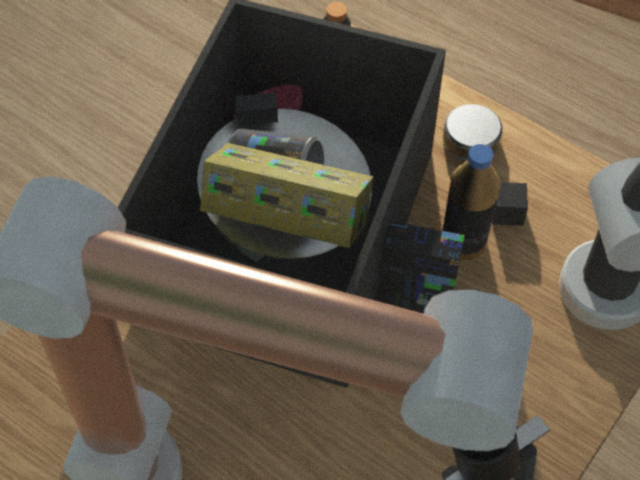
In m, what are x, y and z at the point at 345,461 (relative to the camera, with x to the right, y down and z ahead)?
(0.031, 0.272, 1.351)

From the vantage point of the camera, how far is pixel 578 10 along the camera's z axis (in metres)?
3.06

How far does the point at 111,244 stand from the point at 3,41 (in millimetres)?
2284

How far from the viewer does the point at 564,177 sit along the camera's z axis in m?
1.59

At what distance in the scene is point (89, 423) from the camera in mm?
1127

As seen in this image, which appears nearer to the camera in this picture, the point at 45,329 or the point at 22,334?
the point at 45,329

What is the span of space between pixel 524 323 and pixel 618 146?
6.563 feet

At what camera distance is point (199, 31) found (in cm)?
302.1

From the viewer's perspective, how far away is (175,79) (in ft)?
9.60

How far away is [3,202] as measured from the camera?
2.71 m

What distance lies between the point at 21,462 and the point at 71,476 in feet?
0.46

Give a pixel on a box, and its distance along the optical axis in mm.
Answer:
[286,194], 1285 mm

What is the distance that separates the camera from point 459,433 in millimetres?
906

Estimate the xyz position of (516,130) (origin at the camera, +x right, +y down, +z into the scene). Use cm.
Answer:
(29.2, -16.3, 163.4)

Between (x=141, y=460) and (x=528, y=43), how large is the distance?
2.09 meters

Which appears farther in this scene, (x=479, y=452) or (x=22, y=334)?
(x=22, y=334)

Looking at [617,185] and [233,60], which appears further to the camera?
[233,60]

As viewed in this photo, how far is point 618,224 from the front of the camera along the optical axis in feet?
4.23
